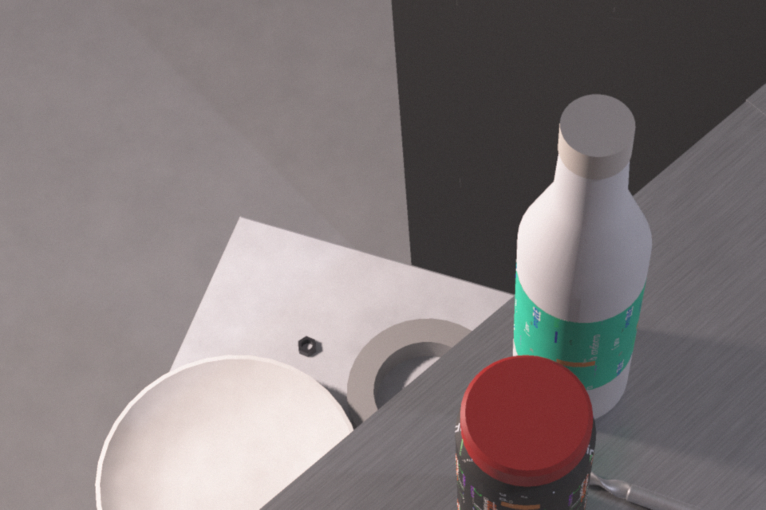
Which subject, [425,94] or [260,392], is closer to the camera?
[260,392]

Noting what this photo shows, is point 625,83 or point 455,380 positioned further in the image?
point 625,83

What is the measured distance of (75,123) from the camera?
7.677ft

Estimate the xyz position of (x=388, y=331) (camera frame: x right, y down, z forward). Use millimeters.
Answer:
(4, 56, 1203)

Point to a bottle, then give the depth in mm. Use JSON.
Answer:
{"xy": [585, 254], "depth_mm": 709}

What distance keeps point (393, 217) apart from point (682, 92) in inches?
28.81

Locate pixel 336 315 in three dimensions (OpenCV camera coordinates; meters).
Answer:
(-0.035, 0.046, 1.239)

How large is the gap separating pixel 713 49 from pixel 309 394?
0.555 meters

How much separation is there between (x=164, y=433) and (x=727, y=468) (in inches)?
19.04

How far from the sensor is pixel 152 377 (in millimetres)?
2139

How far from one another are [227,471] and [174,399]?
64 mm

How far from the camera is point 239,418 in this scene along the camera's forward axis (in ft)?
3.913

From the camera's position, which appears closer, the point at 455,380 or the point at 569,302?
the point at 569,302

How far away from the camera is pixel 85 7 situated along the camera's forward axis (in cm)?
244.0

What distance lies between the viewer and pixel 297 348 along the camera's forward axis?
4.025 feet

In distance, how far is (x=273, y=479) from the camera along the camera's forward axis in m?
1.173

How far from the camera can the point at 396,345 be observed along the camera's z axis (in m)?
1.197

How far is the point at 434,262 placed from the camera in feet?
6.688
